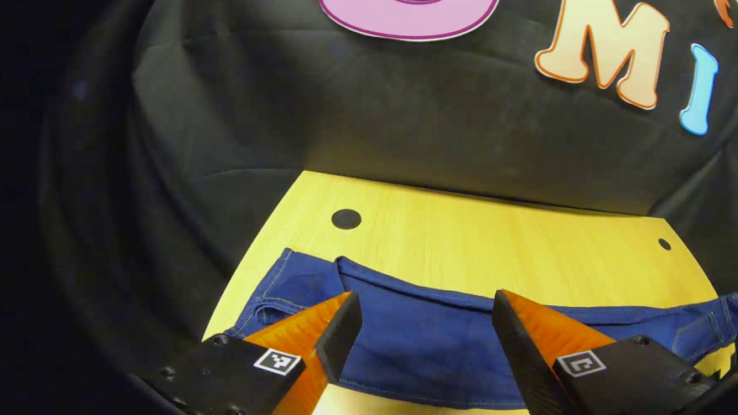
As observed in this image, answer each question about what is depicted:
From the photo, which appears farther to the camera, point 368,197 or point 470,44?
point 368,197

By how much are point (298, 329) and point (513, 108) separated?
17.40 inches

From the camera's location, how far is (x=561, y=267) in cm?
39.1

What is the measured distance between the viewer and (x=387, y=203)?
0.53 m

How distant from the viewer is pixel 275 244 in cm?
43.1

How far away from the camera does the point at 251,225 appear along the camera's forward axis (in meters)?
0.67

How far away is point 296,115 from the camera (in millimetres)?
471

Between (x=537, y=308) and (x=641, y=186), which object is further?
(x=641, y=186)

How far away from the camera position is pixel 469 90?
0.36m

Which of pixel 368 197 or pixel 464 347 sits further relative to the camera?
pixel 368 197

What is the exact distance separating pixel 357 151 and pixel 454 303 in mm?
354

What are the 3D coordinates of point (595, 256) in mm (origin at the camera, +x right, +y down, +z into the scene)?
(454, 130, 397)

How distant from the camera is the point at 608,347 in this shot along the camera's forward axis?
53 mm

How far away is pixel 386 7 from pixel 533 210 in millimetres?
547

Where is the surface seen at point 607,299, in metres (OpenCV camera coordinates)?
(0.411, 0.208, 0.314)

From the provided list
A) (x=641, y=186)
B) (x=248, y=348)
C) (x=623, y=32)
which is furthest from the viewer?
(x=641, y=186)

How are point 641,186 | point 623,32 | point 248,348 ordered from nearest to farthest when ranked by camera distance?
1. point 248,348
2. point 623,32
3. point 641,186

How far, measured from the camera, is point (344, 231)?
465 millimetres

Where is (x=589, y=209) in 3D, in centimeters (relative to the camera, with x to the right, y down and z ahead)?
(54.0, 1.6, 50.3)

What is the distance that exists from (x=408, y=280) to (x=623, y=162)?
1.709ft

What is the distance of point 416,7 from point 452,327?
50.8 centimetres

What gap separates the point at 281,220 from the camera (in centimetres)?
47.9

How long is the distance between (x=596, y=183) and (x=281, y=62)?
69.7cm
